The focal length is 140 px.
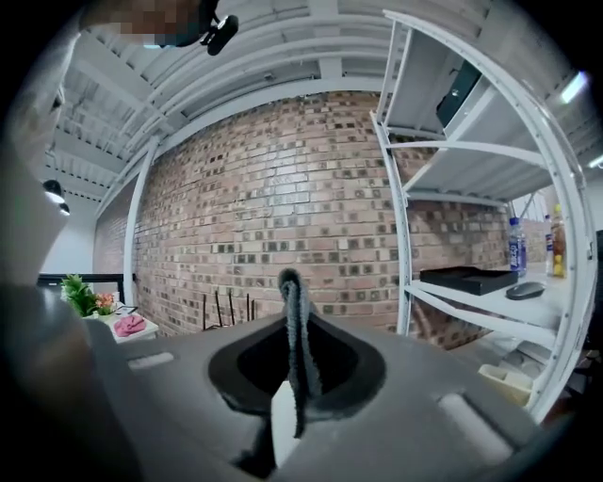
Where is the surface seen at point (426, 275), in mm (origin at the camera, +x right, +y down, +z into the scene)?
(484, 131, 448)

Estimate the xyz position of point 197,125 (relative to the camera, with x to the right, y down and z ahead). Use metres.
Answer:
(-1.069, -1.185, 1.008)

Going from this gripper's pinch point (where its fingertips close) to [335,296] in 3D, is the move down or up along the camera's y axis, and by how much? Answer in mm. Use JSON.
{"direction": "down", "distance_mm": 194}

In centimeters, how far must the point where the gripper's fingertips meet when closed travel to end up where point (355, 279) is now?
57.4

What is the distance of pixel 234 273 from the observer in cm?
72.5

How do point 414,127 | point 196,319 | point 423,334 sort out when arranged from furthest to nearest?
point 196,319
point 414,127
point 423,334

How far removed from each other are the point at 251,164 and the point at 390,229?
865 mm

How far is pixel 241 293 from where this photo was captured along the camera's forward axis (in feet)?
2.311

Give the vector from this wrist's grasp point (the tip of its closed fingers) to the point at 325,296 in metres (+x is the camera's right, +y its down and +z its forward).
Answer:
(0.112, 0.196, 0.521)

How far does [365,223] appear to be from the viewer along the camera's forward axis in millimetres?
633

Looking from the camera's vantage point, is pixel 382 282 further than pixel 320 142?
No

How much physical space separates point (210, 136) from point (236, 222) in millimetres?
917

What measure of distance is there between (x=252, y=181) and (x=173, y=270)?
86.6cm

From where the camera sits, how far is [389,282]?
580 millimetres

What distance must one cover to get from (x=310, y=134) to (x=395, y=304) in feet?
3.401

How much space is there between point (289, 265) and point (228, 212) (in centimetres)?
48.7

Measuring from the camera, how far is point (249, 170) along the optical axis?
2.590ft

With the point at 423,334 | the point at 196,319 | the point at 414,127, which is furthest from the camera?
the point at 196,319

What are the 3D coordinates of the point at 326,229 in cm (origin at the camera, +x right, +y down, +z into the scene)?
(11.2, -6.0, 66.4)

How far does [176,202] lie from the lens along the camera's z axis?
35.44 inches

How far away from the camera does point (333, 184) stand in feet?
2.244

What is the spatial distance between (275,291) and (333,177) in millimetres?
644

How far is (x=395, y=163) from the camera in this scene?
1.876ft

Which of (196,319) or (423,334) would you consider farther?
(196,319)

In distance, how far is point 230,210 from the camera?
2.554 feet

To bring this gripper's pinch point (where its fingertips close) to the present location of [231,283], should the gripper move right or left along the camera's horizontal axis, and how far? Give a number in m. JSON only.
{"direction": "left", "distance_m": 0.385}
